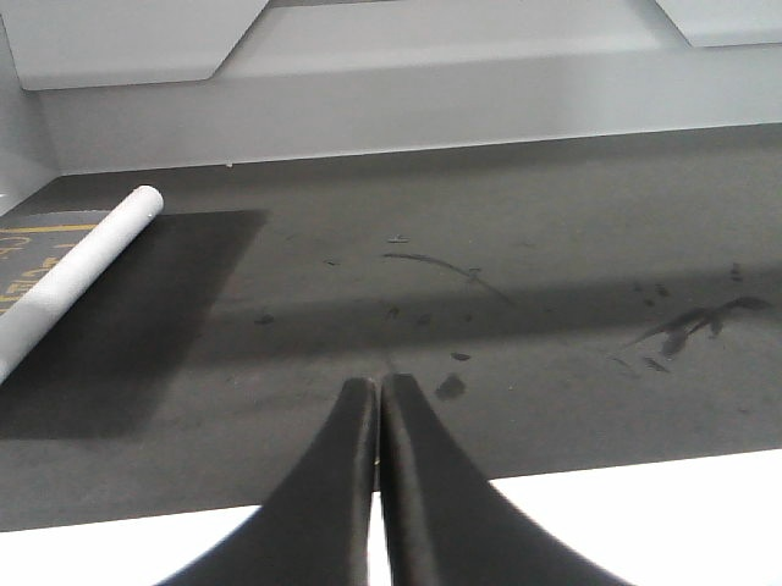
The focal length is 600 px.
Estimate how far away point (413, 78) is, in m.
0.945
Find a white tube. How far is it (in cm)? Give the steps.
Pixel: (42, 305)
Edge pixels: (55, 264), (83, 291)
Apparent size = sqrt((83 - 55)^2 + (291 - 264)^2) = 39 px
Actual size ≈ 3.2 cm
Distance from the camera = focal length * actual size / apparent size = 600 * 3.2 / 39 = 49.2 cm
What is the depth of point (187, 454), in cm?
35.4
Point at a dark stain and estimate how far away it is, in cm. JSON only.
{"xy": [452, 390], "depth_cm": 39.3}
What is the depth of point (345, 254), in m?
0.608
